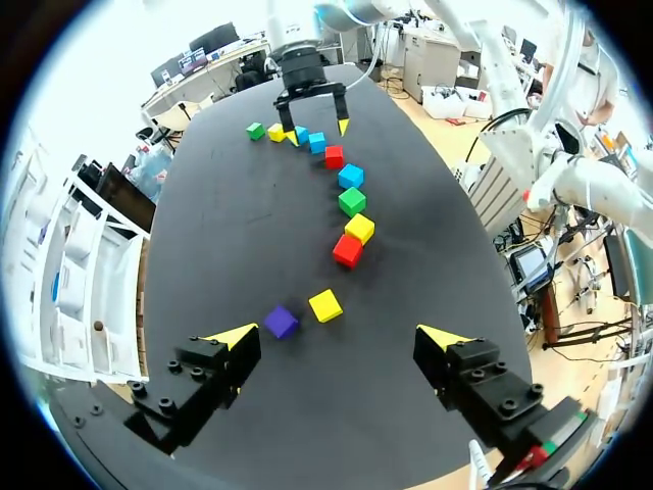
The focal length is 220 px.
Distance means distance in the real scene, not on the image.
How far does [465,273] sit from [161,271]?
56.0cm

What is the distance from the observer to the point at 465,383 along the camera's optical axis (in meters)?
0.05

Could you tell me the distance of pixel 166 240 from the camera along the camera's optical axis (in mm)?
366

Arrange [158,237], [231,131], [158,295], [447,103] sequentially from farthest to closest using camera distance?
[447,103] > [231,131] > [158,237] > [158,295]

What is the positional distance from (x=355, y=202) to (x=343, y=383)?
9.98 inches

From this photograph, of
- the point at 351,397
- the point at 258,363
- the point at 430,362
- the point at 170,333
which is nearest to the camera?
the point at 430,362

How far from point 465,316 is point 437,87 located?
2.17 m

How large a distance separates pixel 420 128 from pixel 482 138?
1288 millimetres

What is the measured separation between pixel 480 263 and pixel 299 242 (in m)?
0.29

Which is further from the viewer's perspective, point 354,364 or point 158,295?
point 158,295

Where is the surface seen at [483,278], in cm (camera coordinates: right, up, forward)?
(22.4, -4.4, 27.1)

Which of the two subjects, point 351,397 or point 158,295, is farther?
point 158,295

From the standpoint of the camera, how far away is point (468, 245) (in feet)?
0.96

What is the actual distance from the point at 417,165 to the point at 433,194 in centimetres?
7.1

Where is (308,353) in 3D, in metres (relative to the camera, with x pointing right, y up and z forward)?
(-0.037, -0.139, 0.261)

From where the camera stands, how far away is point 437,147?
140.0 cm

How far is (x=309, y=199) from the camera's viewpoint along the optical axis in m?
0.36

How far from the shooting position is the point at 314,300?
26.3 cm

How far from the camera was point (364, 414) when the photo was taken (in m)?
0.22

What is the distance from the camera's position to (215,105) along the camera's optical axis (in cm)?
61.0

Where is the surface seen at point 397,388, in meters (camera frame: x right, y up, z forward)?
(0.079, -0.180, 0.229)

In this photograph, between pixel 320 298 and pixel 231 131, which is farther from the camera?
pixel 231 131

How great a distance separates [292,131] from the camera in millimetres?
358
